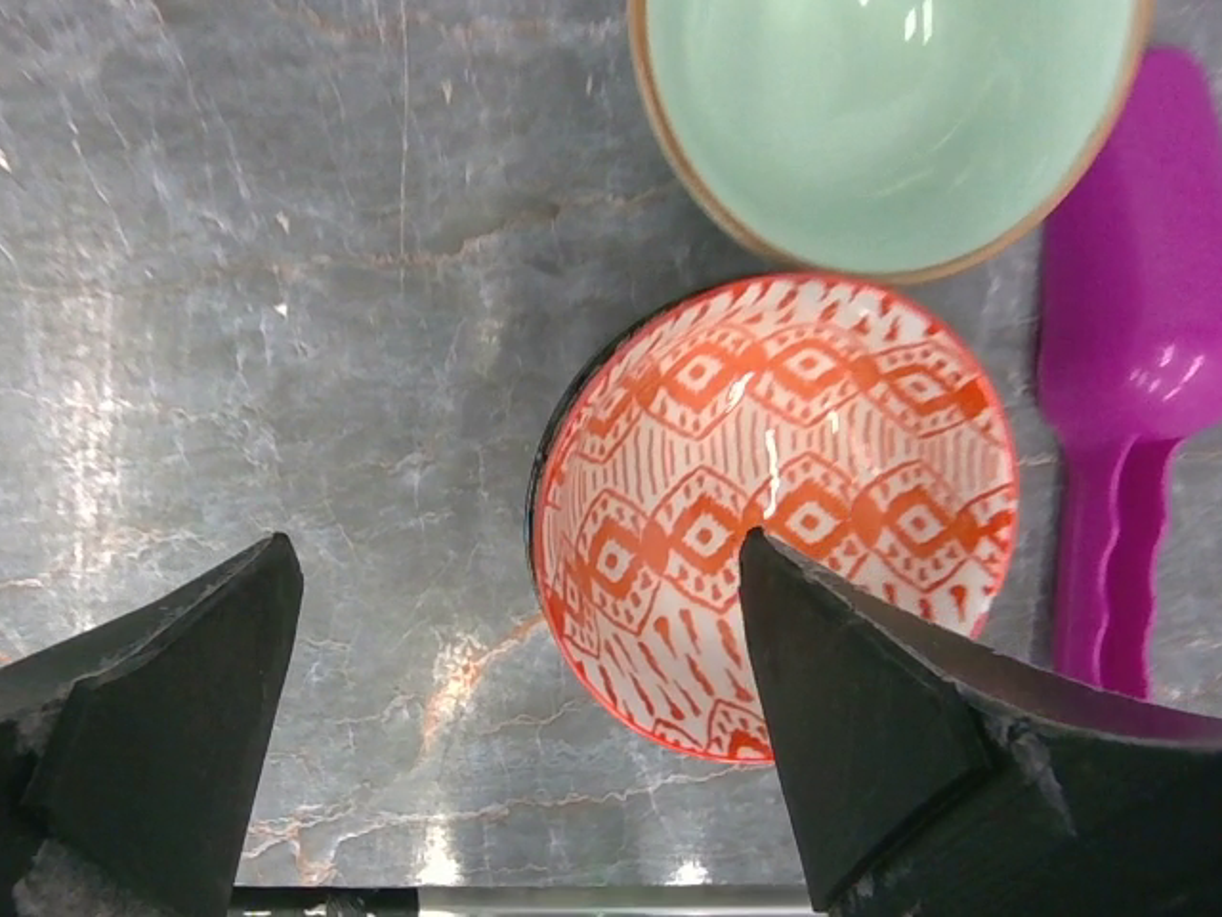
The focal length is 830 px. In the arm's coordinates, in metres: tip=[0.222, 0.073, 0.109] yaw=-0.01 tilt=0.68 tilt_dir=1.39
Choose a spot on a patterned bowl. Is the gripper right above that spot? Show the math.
Patterned bowl: at (785, 409)
Going straight down, the gripper lands at: (475, 442)
Offset right in the image ≈ 0.073 m
Offset up in the image ≈ 0.017 m
Image right, in the arm's axes = (cos(yaw), sin(yaw)) = (cos(-0.01), sin(-0.01)) = (1.000, -0.010)
Image up, in the arm's axes = (-sin(yaw), cos(yaw)) = (0.010, 1.000)
Move = offset right × image right + offset up × image up = 0.073 × (1.000, -0.010) + 0.017 × (0.010, 1.000) = (0.073, 0.016) m
Goal = tip + move = (0.222, 0.073) + (0.073, 0.016) = (0.295, 0.089) m
Length of the move = √(0.073² + 0.016²) = 0.075 m
Lined up (within 0.02 m)? 0.075 ≥ 0.02, so no
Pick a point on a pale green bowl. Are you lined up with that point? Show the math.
Pale green bowl: at (883, 128)
Going straight down, the gripper lands at: (475, 442)
Offset right in the image ≈ 0.103 m
Offset up in the image ≈ 0.086 m
Image right, in the arm's axes = (cos(yaw), sin(yaw)) = (cos(-0.01), sin(-0.01)) = (1.000, -0.010)
Image up, in the arm's axes = (-sin(yaw), cos(yaw)) = (0.010, 1.000)
Move = offset right × image right + offset up × image up = 0.103 × (1.000, -0.010) + 0.086 × (0.010, 1.000) = (0.104, 0.085) m
Goal = tip + move = (0.222, 0.073) + (0.104, 0.085) = (0.326, 0.158) m
Length of the move = √(0.104² + 0.085²) = 0.134 m
Lined up (within 0.02 m)? 0.134 ≥ 0.02, so no
